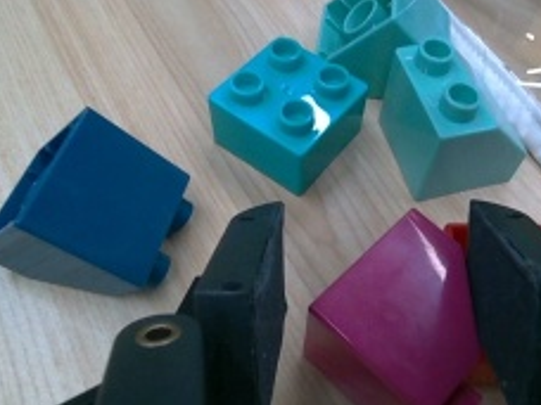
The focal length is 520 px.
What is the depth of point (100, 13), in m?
0.175
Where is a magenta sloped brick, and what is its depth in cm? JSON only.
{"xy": [390, 318], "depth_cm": 8.7}
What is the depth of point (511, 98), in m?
0.163
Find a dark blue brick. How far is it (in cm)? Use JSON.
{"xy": [86, 200], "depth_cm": 10.9}
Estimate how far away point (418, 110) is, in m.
0.130
